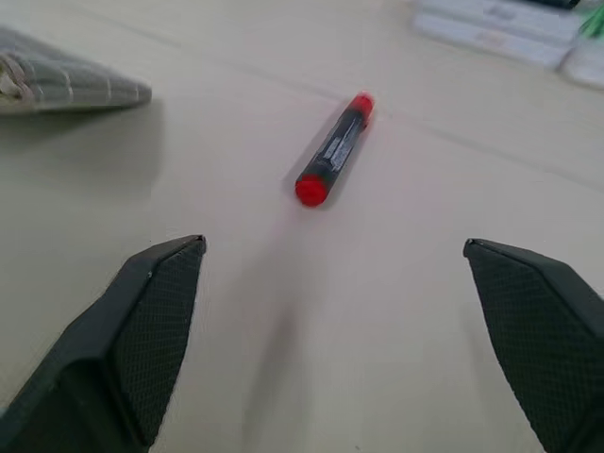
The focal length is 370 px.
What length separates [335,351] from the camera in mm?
142

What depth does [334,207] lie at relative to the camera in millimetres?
206

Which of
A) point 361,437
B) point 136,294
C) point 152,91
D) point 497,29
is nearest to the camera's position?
point 136,294

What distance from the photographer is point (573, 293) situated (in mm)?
67

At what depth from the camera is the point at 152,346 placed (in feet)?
0.228

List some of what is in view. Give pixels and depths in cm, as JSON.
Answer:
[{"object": "red marker", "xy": [334, 149], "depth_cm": 22.3}]

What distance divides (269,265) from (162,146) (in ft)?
0.359

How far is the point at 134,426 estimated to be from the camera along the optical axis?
63mm

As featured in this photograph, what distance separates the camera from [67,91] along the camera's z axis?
182 mm

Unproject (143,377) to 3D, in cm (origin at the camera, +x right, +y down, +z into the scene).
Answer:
(-2.7, 2.7, 6.6)

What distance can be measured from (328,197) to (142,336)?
15.6 centimetres

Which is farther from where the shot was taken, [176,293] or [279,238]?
[279,238]

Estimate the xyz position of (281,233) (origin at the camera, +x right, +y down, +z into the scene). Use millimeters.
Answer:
(-8, 4, 184)

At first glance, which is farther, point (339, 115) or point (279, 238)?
point (339, 115)

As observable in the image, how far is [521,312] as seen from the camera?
7.7cm

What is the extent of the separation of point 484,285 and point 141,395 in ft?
0.263

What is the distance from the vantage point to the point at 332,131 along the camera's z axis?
0.243m

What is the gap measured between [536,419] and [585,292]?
0.027 m
